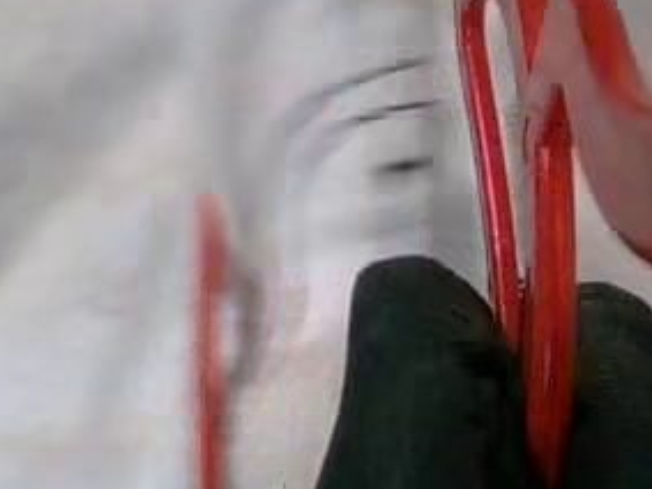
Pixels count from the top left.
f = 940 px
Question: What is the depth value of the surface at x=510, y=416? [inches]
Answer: 2.7 inches

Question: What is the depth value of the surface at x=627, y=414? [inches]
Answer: 2.6 inches

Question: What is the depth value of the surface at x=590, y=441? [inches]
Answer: 2.6 inches

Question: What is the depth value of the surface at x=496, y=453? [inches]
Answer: 2.6 inches

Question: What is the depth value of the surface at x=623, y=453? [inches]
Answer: 2.5 inches

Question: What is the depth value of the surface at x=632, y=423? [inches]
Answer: 2.6 inches

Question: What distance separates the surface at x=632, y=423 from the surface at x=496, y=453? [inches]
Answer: 0.4 inches

